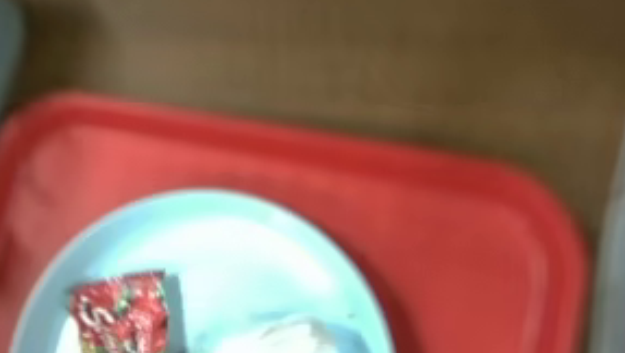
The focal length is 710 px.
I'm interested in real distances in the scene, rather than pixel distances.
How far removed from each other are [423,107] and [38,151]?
20.8 cm

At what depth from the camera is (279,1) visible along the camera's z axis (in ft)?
1.276

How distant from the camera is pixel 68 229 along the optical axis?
1.198 ft

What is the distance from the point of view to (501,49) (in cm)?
36.7

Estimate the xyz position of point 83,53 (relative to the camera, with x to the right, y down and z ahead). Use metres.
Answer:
(-0.132, -0.071, 0.396)

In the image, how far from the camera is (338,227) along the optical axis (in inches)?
13.74

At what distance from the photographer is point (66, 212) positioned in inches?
14.50

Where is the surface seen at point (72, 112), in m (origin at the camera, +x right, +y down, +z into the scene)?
(-0.130, -0.035, 0.372)

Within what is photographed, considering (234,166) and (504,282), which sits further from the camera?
(234,166)

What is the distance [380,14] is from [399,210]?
10.5 cm

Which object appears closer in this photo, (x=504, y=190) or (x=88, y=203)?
(x=504, y=190)

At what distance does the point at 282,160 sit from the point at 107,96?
0.357ft

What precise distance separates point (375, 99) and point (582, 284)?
0.129 meters

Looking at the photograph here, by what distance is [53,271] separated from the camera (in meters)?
0.337

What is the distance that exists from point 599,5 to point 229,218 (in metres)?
0.207

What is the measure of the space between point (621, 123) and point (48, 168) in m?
0.289

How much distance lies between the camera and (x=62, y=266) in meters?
0.338

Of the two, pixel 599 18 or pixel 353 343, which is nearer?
pixel 353 343

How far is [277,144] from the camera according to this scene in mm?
353

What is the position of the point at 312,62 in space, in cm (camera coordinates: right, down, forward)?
(-0.1, -5.9, 37.7)

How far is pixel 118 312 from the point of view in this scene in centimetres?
34.0
